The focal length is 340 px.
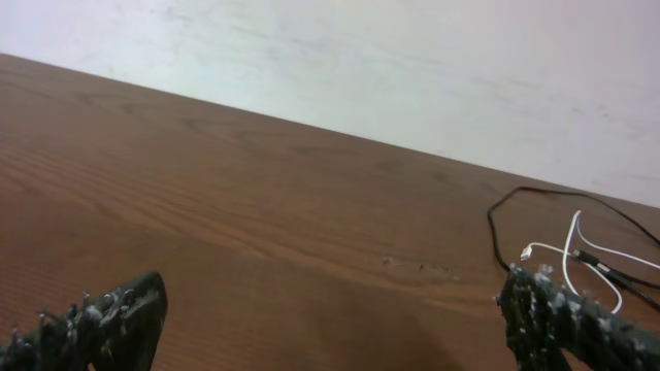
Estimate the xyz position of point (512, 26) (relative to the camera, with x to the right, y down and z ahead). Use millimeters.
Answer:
(280, -239, 501)

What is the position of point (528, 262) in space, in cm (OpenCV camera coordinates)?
(23.6, 9.2, 39.0)

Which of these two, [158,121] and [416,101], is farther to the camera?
[416,101]

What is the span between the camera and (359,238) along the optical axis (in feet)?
1.24

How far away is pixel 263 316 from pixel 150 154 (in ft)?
0.99

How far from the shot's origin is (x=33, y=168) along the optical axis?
39.0cm

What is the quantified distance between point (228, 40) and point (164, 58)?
13.9 centimetres

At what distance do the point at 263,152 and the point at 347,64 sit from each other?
8.37 inches

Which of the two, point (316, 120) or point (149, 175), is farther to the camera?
point (316, 120)

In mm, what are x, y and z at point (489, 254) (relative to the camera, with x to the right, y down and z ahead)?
(191, 83, 393)

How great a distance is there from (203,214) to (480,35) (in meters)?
0.48

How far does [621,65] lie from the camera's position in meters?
0.50

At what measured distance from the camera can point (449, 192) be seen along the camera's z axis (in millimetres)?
502

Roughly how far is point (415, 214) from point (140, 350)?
1.273 feet

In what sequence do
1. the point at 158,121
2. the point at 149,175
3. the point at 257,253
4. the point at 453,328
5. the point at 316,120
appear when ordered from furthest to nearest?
the point at 316,120 → the point at 158,121 → the point at 149,175 → the point at 257,253 → the point at 453,328

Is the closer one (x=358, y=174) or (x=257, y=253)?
(x=257, y=253)

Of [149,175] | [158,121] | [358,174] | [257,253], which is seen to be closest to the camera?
[257,253]

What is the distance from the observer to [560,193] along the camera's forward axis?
1.841 feet

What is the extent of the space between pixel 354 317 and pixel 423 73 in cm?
42.4

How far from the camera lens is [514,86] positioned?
538 millimetres

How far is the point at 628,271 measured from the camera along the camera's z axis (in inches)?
16.04

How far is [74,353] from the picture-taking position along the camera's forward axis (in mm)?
62

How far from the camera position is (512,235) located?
1.415ft
